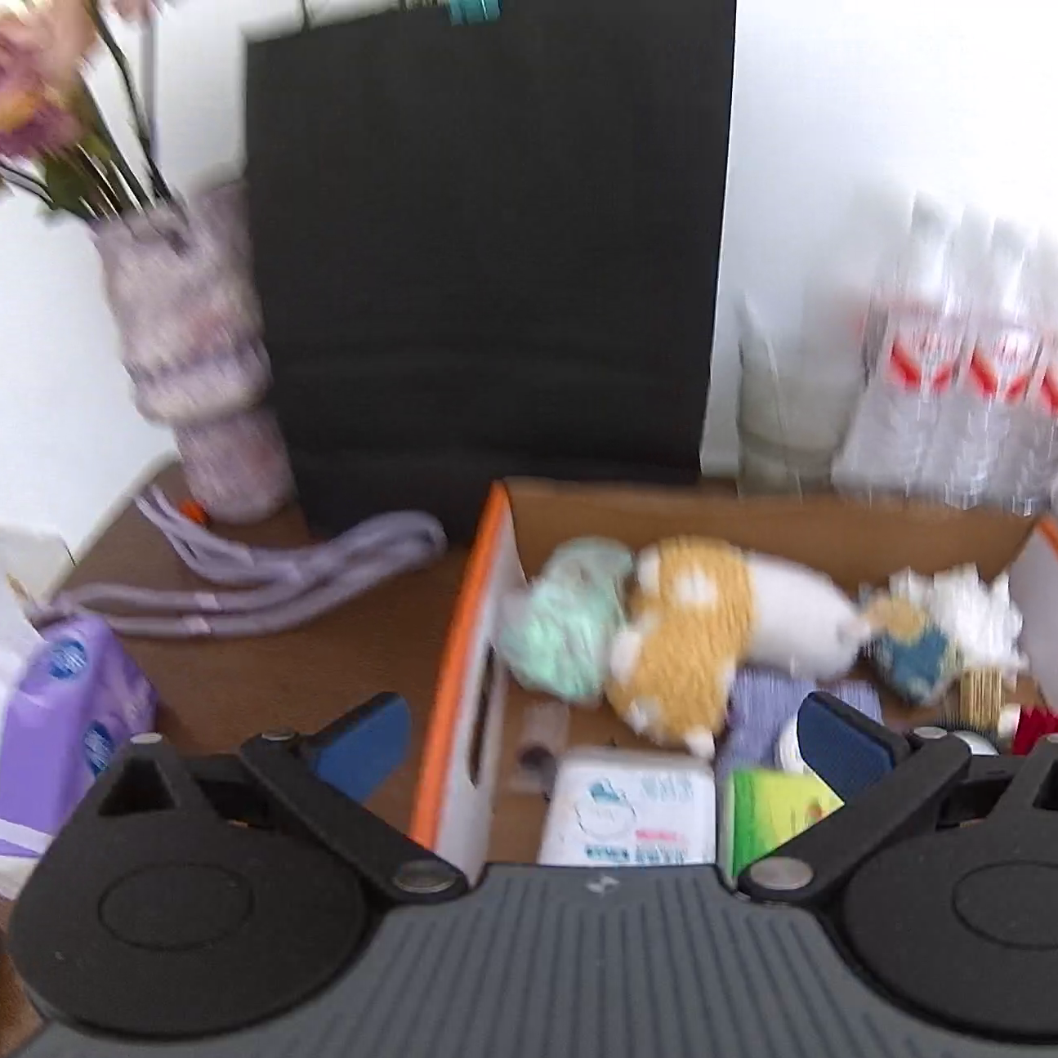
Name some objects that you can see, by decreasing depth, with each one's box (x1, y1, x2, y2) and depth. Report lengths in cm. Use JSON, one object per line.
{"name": "clear plastic bottle", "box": [918, 222, 1041, 507], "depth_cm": 35.6}
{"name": "gray cable", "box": [32, 488, 447, 638], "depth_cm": 32.9}
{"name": "clear plastic bottle", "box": [833, 197, 965, 493], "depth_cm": 32.5}
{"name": "pink flower vase", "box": [95, 181, 292, 523], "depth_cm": 27.8}
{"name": "orange and white plush", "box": [606, 538, 869, 759], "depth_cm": 27.0}
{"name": "purple package", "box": [715, 667, 883, 783], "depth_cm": 27.0}

